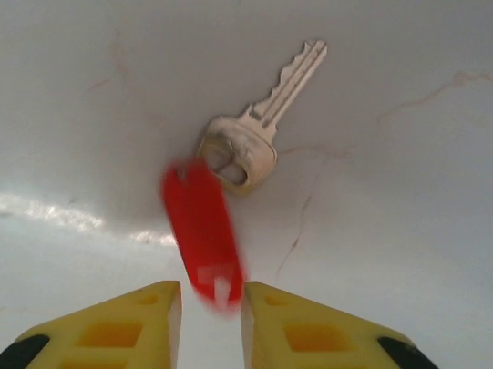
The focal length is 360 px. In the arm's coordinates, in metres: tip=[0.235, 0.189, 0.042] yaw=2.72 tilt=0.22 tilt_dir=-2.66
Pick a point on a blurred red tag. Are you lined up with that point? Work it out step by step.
Blurred red tag: pixel (201, 230)
Where the gripper would land: (204, 267)
Offset right in the picture ≈ 0.000 m
Offset up in the picture ≈ 0.011 m
Picture right, in the arm's axes = (cos(yaw), sin(yaw)) = (cos(2.72), sin(2.72)) = (-0.912, 0.409)
Picture up, in the arm's axes = (-sin(yaw), cos(yaw)) = (-0.409, -0.912)
Move = offset right × picture right + offset up × picture up = 0.000 × (-0.912, 0.409) + 0.011 × (-0.409, -0.912) = (-0.004, -0.010) m
Target = tip + move = (0.235, 0.189) + (-0.004, -0.010) = (0.231, 0.179) m
Distance to move = √((-0.004)² + (-0.010)²) = 0.011 m
Lined up (within 0.02 m)? 0.011 < 0.02, so yes
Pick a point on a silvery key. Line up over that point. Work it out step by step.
Silvery key: pixel (268, 126)
Where the gripper would land: (204, 267)
Offset right in the picture ≈ 0.021 m
Offset up in the picture ≈ 0.040 m
Picture right, in the arm's axes = (cos(yaw), sin(yaw)) = (cos(2.72), sin(2.72)) = (-0.912, 0.409)
Picture up, in the arm's axes = (-sin(yaw), cos(yaw)) = (-0.409, -0.912)
Move = offset right × picture right + offset up × picture up = 0.021 × (-0.912, 0.409) + 0.040 × (-0.409, -0.912) = (-0.036, -0.028) m
Target = tip + move = (0.235, 0.189) + (-0.036, -0.028) = (0.199, 0.161) m
Distance to move = √((-0.036)² + (-0.028)²) = 0.046 m
Already lined up (within 0.02 m)? 0.046 ≥ 0.02, so no
